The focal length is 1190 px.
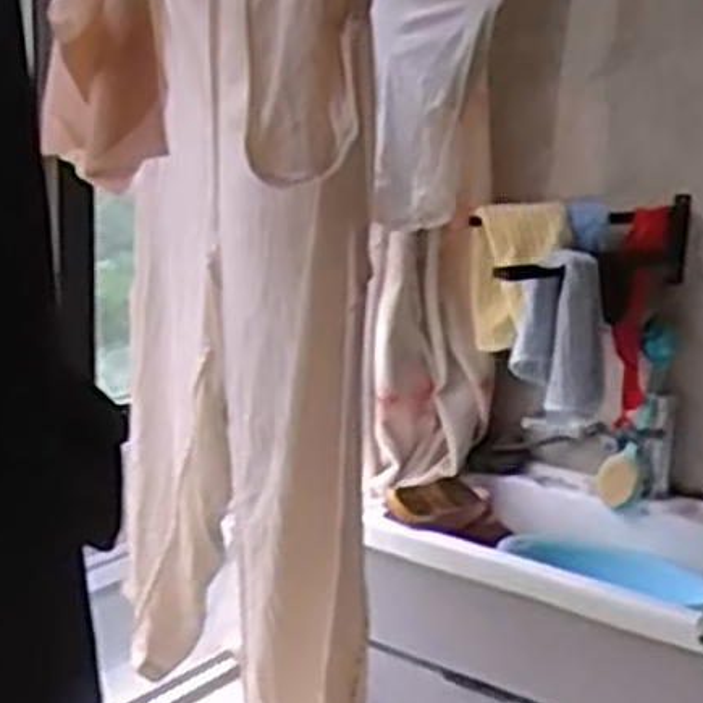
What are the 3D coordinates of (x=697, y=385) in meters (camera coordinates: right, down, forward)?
(0.664, 0.065, 2.323)

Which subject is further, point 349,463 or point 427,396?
point 427,396

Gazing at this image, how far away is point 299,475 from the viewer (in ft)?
3.606

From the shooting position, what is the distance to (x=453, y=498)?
218.6 centimetres

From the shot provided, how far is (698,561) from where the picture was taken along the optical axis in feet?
7.216

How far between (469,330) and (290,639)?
1.277 meters

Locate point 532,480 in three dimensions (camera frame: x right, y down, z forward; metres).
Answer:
(0.352, 0.252, 2.336)

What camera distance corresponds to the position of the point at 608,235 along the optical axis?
2.192 m

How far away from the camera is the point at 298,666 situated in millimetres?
1108

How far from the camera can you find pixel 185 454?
4.506 feet

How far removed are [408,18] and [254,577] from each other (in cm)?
70.6

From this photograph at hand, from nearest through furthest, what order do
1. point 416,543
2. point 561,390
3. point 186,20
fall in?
point 186,20
point 416,543
point 561,390

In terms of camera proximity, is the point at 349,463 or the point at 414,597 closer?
the point at 349,463

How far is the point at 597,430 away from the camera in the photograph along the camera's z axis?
7.452 ft

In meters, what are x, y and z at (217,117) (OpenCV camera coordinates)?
(-0.139, -0.243, 1.230)

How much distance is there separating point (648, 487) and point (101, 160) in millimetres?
1498

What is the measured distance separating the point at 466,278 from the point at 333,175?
130.9 centimetres

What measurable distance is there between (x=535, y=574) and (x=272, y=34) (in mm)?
1081

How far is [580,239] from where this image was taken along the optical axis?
2.191 meters

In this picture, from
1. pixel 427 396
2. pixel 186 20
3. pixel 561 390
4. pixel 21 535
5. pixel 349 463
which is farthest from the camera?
pixel 427 396

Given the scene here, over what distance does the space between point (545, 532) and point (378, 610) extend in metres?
0.479

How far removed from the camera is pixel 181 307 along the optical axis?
4.491 feet

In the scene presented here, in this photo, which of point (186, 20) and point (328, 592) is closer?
point (328, 592)
